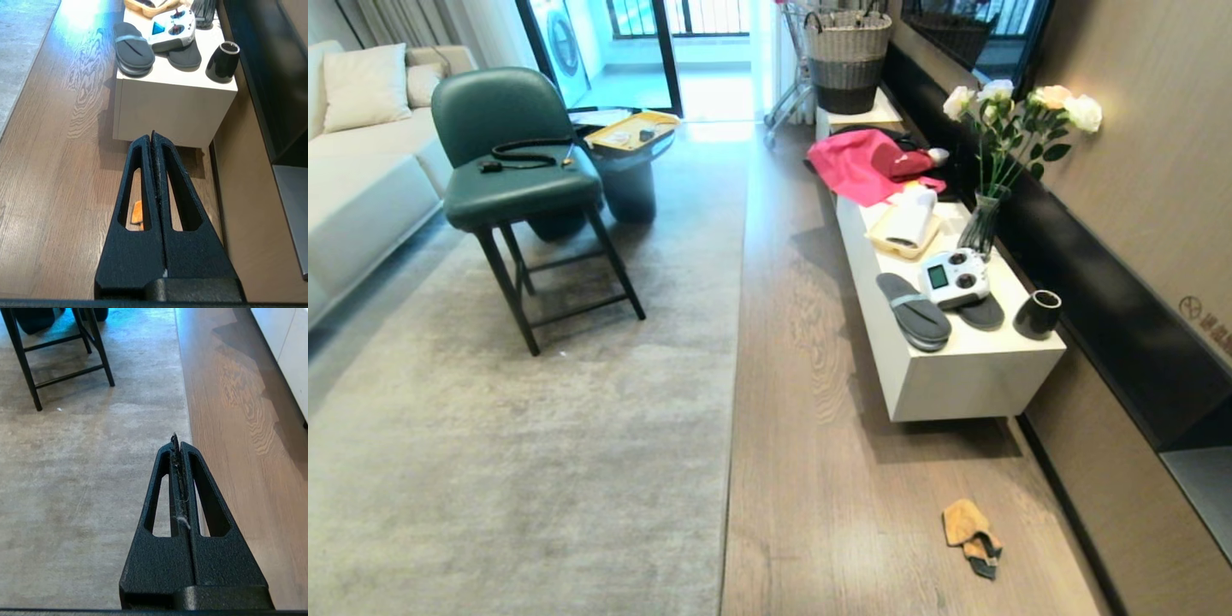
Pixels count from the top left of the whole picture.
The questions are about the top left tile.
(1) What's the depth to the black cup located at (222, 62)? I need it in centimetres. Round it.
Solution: 84 cm
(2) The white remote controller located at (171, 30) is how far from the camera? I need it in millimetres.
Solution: 916 mm
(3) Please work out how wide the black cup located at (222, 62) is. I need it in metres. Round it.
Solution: 0.09 m
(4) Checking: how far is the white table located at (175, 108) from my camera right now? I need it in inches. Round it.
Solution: 37 in
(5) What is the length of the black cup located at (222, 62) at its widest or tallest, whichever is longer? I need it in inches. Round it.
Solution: 5 in
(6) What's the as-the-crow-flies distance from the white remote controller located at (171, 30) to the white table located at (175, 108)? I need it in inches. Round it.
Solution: 10 in
